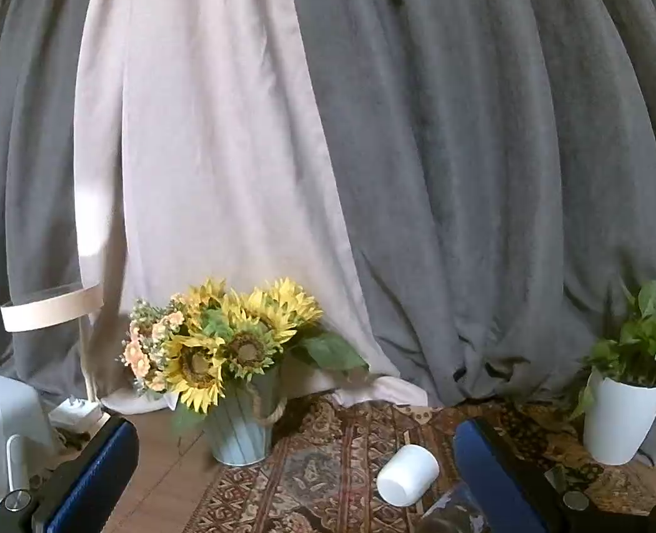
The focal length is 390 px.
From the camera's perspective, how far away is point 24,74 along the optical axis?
1.804ft

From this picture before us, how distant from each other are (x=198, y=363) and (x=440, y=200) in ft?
1.296

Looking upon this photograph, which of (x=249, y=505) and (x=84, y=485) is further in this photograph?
(x=249, y=505)

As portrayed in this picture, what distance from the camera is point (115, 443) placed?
0.279ft

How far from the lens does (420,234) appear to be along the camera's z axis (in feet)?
1.732

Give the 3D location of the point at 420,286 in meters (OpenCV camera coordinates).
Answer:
(0.137, 0.028, 0.558)

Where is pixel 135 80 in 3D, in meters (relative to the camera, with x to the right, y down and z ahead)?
(-0.325, -0.338, 0.555)

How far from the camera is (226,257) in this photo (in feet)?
1.998

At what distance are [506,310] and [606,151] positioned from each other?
300 mm

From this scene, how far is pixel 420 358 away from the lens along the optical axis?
0.650m

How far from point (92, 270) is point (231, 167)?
341mm

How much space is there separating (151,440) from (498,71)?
821mm

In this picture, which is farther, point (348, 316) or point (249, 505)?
point (348, 316)

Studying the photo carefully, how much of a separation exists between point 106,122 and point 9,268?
36.9 centimetres

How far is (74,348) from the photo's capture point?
72.0cm

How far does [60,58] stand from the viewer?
58.4 centimetres

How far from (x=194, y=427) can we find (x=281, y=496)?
0.251m

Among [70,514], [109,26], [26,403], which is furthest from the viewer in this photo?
[109,26]

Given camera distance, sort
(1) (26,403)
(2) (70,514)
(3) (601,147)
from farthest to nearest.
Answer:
(3) (601,147) > (1) (26,403) > (2) (70,514)

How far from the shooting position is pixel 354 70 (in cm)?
52.3

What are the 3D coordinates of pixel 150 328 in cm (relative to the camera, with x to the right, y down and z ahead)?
(-21.9, 7.4, 43.5)

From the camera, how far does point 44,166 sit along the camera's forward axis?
60.9 centimetres

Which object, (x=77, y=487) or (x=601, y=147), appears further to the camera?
(x=601, y=147)
